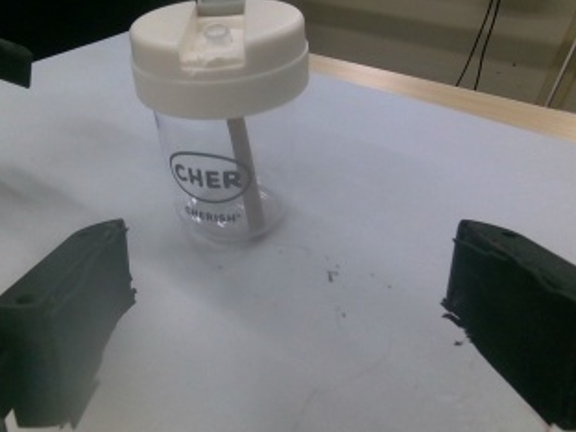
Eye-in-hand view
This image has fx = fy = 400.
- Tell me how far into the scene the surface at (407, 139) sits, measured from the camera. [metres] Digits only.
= 0.318
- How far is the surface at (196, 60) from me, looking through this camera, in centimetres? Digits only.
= 15.1
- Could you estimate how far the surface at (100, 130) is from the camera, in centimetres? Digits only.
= 33.0
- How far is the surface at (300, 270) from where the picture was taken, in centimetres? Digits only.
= 21.5
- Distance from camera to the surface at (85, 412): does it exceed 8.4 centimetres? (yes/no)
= yes
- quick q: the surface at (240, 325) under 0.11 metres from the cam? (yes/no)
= no
